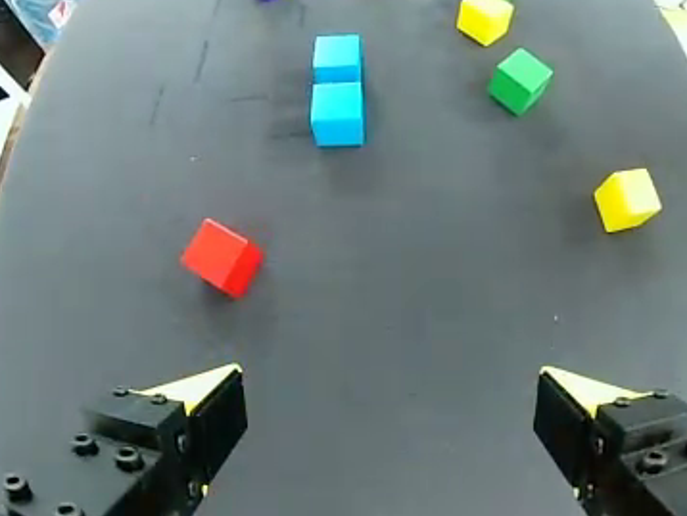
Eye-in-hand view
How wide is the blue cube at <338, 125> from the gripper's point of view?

3 cm.

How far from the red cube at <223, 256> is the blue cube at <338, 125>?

10 cm.

